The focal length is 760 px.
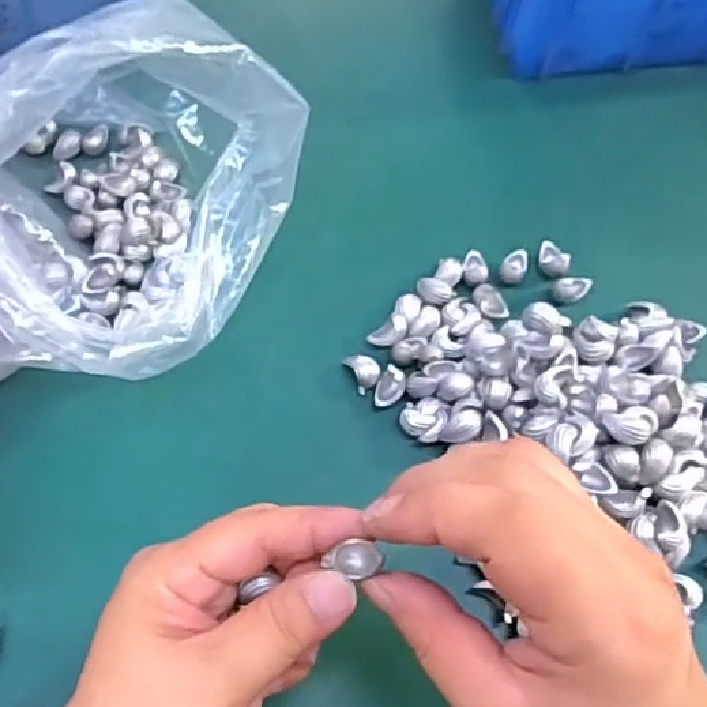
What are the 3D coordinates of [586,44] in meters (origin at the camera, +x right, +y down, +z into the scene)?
(0.121, -0.165, 0.471)

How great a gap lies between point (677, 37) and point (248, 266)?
0.947 ft

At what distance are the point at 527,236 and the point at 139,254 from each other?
0.661ft

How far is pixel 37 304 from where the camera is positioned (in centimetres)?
30.4

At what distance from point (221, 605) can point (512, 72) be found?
361mm

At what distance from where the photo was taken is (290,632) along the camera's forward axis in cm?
22.5

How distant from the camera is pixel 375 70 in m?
0.48

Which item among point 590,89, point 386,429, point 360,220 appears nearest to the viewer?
point 386,429

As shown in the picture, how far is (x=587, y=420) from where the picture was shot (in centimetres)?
34.3

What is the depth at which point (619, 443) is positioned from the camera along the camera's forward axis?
346 mm

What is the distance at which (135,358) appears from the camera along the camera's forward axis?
319 millimetres

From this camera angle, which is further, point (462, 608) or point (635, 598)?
point (462, 608)

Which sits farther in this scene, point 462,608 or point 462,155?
point 462,155

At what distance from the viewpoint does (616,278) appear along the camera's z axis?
0.42 meters

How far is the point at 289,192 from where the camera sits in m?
0.34

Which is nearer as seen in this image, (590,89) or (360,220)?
(360,220)

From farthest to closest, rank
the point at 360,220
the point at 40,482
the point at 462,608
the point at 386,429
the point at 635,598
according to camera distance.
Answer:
1. the point at 360,220
2. the point at 386,429
3. the point at 40,482
4. the point at 462,608
5. the point at 635,598

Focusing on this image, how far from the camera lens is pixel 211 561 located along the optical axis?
0.757 ft

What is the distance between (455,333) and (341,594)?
18.4 cm

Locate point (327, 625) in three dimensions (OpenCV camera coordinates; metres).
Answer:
(-0.009, 0.085, 0.229)

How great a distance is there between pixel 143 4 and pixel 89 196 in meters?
0.12

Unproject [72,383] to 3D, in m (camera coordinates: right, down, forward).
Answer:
(-0.142, 0.016, 0.366)

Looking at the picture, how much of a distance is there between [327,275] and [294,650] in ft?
0.74
